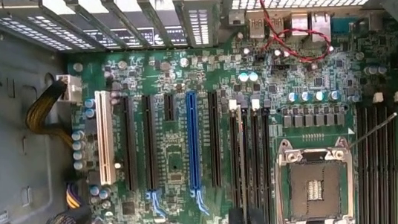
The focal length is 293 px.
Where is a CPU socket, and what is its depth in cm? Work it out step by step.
Position in the image: (315, 192)
Opposite edges: (275, 188), (353, 188)
Apparent size = 353 - 275 = 78 px
Actual size ≈ 7.9 cm
Distance from the camera = focal length * actual size / apparent size = 293 * 7.9 / 78 = 29.7 cm
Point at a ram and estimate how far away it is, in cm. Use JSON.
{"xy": [243, 168], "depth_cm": 28.3}
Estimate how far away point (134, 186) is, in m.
0.276
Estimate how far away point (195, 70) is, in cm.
28.3
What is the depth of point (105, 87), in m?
0.280
